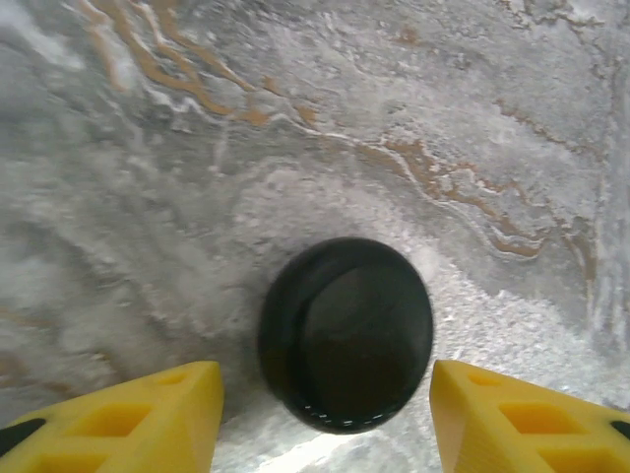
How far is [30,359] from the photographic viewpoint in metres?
0.078

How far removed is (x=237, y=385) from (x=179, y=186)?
52mm

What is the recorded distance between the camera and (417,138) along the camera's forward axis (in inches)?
5.00

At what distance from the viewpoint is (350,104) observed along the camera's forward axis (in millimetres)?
115

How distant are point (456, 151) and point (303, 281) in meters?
0.081

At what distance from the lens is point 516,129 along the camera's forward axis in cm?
15.0

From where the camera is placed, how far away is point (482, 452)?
0.209 ft

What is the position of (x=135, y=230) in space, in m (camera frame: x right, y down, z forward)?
(-0.042, -0.002, 0.088)

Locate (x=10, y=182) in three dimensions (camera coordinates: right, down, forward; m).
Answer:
(-0.063, -0.011, 0.077)

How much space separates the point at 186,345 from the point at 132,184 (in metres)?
0.040

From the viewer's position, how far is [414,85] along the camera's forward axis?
0.416 feet

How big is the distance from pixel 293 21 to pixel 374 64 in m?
0.028

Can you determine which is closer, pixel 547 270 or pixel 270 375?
pixel 270 375

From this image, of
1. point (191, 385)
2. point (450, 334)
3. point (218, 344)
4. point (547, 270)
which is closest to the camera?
point (191, 385)

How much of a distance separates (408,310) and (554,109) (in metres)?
0.126

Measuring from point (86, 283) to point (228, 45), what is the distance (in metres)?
0.067

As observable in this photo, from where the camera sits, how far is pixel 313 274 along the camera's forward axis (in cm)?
8.7

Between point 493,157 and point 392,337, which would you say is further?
point 493,157

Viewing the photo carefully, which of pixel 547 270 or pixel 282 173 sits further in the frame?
pixel 547 270

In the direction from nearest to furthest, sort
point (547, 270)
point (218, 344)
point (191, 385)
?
point (191, 385)
point (218, 344)
point (547, 270)

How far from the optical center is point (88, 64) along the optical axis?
0.084 m

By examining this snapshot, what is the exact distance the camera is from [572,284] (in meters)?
0.166

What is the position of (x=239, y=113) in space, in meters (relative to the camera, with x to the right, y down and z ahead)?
(-0.021, -0.032, 0.100)
